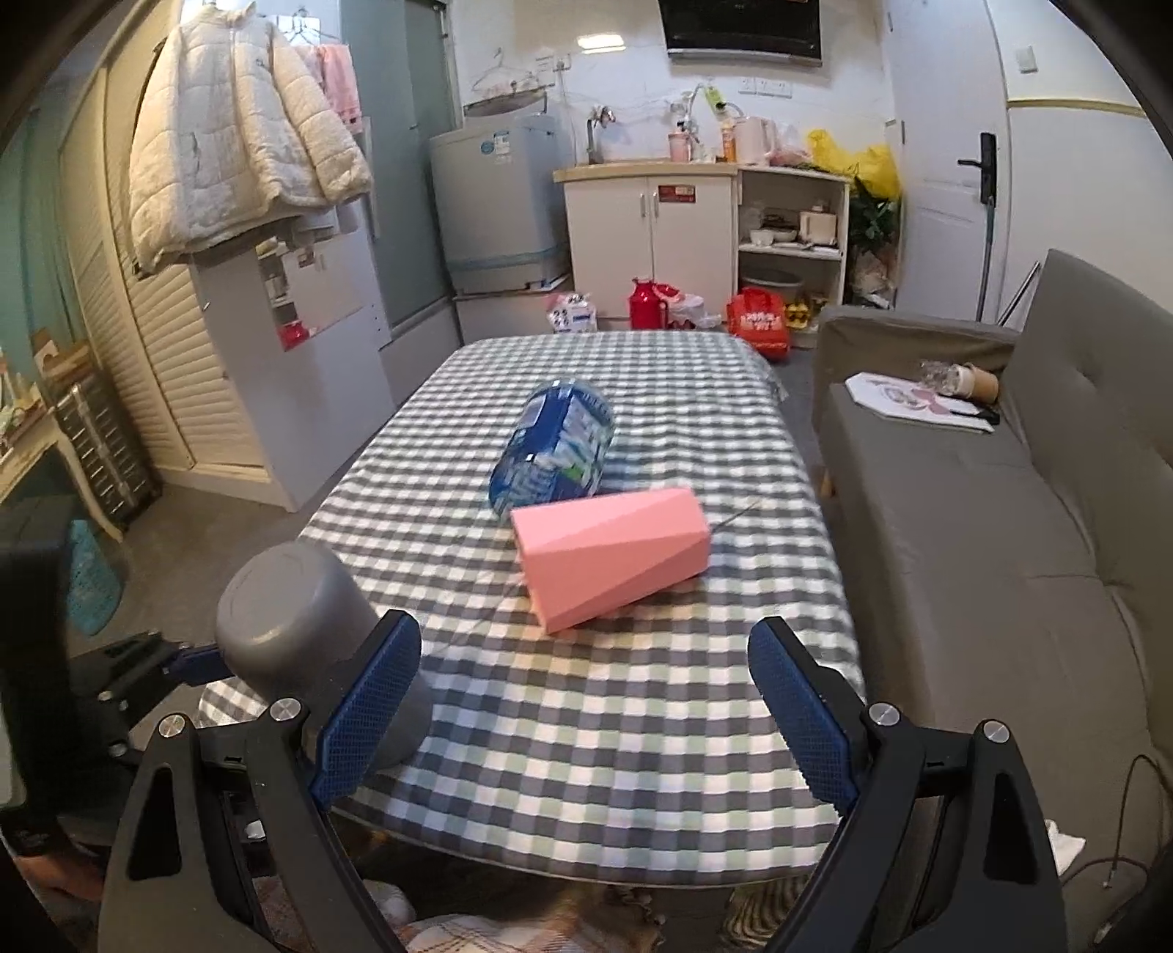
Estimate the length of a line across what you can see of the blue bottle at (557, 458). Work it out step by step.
Real size ~ 6.2 cm
Edges: (511, 436), (600, 479)
Size in pixels = sqrt((600 - 511)**2 + (479 - 436)**2) = 99 px
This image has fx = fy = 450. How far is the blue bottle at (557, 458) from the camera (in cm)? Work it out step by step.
Distance from the camera = focal length * real size / size in pixels = 450 * 6.2 / 99 = 28.2 cm
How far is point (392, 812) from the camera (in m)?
0.157
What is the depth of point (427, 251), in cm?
173.3
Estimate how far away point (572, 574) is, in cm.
20.7
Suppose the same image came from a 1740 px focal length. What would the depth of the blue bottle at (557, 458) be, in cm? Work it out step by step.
Distance from the camera = focal length * real size / size in pixels = 1740 * 6.2 / 99 = 109.0 cm
